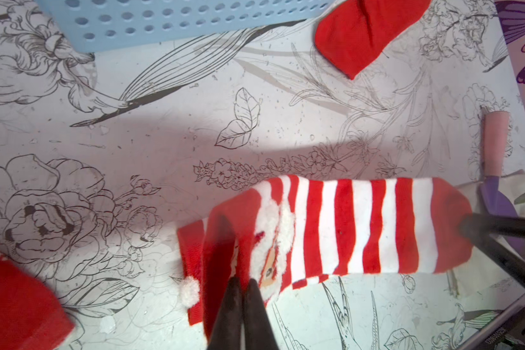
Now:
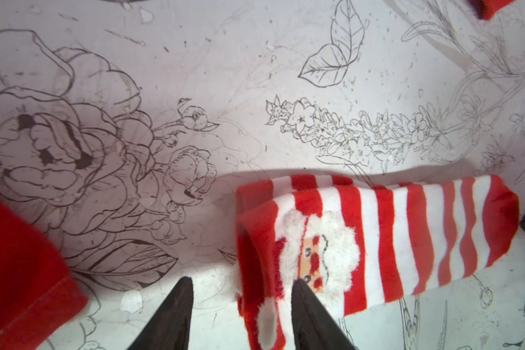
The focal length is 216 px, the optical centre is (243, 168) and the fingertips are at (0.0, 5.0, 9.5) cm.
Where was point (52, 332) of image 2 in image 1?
out of view
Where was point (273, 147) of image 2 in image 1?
[203, 196]
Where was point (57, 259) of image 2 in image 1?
[52, 299]
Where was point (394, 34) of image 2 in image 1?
[283, 103]
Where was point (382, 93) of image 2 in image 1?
[281, 144]
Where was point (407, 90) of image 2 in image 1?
[300, 137]
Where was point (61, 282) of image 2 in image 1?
[55, 314]
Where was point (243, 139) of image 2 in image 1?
[179, 195]
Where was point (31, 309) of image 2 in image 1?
[35, 336]
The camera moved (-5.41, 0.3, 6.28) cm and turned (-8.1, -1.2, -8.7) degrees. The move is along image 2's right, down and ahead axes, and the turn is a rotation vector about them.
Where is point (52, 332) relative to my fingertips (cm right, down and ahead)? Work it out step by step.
Match in image 1: out of view, so can't triangulate
Estimated depth ≈ 10.0 cm
Right of the camera ≈ -8.9 cm
Down from the camera ≈ 7.1 cm
From the fingertips = (right, down, depth) - fingertips = (-8.9, 7.1, 10.0) - (0.0, 5.0, 9.5) = (-8.9, 2.1, 0.5) cm
Between the fingers? no
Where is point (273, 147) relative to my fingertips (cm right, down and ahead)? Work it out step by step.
Match in image 1: (203, 196)
Lens distortion: small
With the camera's turn undone = (203, 196) rotated by (8.1, 1.2, 8.7) degrees = (206, 159)
Parallax in x = 206 - 273 = -67 px
Pixels from centre = 206 - 243 = -37 px
Depth = (focal length * move right - pixels from centre * move ahead) / parallax = (216 * (-5.41) - (-37) * 6.28) / (-67) = (-1168.56 - (-232.36)) / (-67) = -936.2 / (-67) = 14.0 cm
Right of the camera = (x - centre x) * depth / focal length = (273 - 243) * 14.0 / 216 = 1.9 cm
Down from the camera = (y - centre y) * depth / focal length = (147 - 168) * 14.0 / 216 = -1.4 cm
From the fingertips = (right, down, depth) - fingertips = (1.9, -1.4, 14.0) - (0.0, 5.0, 9.5) = (1.9, -6.4, 4.5) cm
Between the fingers? no
